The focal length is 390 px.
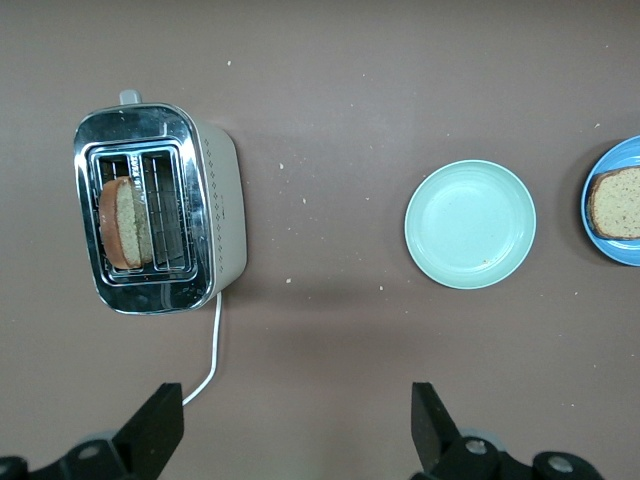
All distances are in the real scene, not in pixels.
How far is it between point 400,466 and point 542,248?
0.440 m

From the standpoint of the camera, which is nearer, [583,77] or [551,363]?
[583,77]

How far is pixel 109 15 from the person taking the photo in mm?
596

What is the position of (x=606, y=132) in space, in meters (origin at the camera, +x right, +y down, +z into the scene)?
(0.428, -0.169, 0.580)

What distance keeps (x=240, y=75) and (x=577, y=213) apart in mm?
566

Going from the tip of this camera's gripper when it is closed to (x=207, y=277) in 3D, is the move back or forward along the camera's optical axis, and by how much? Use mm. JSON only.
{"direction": "forward", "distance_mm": 297}

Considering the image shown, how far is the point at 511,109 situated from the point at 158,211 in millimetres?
527

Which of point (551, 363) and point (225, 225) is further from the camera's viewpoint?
point (551, 363)

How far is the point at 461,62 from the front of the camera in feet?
1.898

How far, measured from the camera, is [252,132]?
60.8cm

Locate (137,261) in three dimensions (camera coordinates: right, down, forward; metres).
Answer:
(-0.214, 0.020, 0.444)

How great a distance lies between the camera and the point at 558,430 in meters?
0.645

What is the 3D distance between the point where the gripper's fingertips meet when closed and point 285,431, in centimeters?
57.5

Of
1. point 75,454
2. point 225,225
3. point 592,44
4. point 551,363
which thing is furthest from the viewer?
point 551,363

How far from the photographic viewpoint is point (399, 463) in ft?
2.195

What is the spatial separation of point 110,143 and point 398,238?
41.8 centimetres

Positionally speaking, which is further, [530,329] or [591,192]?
[530,329]

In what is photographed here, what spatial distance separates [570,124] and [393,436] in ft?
1.894

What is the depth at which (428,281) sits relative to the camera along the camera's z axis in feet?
2.048

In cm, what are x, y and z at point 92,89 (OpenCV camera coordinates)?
(-36.8, -24.7, 61.2)

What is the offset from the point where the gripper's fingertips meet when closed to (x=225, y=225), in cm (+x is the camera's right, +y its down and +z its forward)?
(-11.8, -8.7, 34.3)

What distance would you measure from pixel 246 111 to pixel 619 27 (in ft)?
1.846

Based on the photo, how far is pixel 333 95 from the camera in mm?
594

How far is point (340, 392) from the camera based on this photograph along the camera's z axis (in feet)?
2.156

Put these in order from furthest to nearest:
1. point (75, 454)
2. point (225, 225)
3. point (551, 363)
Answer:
1. point (551, 363)
2. point (225, 225)
3. point (75, 454)

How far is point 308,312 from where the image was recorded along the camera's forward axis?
2.105 ft

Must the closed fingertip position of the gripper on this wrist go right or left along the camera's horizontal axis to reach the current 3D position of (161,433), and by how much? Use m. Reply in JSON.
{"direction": "left", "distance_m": 0.045}
